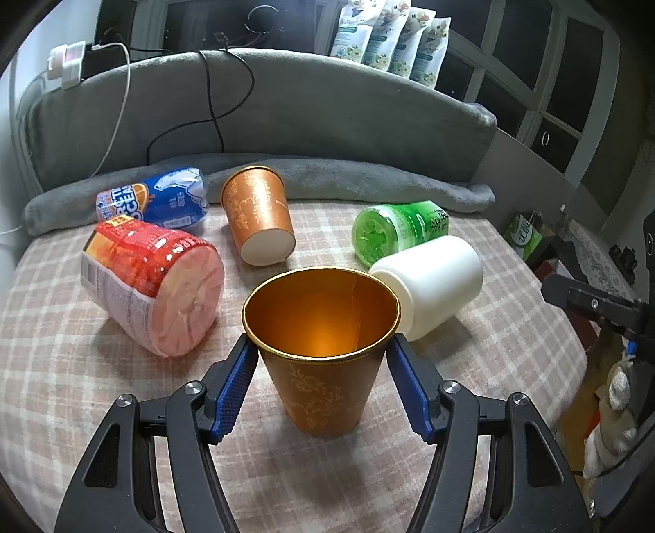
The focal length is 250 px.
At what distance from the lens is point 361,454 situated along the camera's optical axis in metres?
0.136

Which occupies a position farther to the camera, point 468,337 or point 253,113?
point 253,113

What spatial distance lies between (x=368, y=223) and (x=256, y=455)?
8.58 inches

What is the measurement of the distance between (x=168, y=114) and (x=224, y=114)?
76mm

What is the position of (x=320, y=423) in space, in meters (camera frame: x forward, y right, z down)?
(0.123, -0.001, 0.084)

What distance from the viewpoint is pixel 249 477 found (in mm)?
113

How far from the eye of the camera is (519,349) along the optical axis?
21.7 centimetres

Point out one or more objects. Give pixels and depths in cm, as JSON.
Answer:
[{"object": "red-labelled bottle", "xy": [156, 283], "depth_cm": 11.1}, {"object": "blue bottle", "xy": [156, 201], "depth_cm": 20.0}]

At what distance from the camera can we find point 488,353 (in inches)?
8.18

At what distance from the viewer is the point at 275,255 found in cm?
22.9

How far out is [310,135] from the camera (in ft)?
1.017

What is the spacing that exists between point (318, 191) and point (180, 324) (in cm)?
25.1

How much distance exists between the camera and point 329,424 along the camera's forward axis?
0.124 m

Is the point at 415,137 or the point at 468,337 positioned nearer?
the point at 468,337

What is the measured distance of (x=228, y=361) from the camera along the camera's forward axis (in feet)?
0.304

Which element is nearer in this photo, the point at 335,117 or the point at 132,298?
the point at 132,298

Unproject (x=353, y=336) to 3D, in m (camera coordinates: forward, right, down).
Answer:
(0.148, 0.018, 0.038)

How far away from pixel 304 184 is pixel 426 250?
0.622 ft
